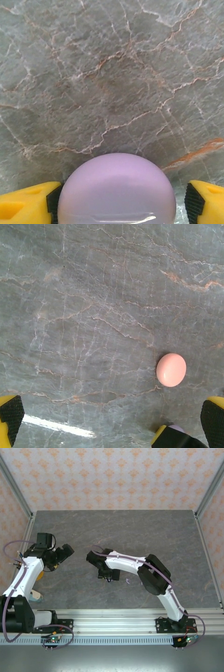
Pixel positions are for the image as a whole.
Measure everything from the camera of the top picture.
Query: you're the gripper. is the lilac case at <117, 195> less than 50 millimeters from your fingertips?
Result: Yes.
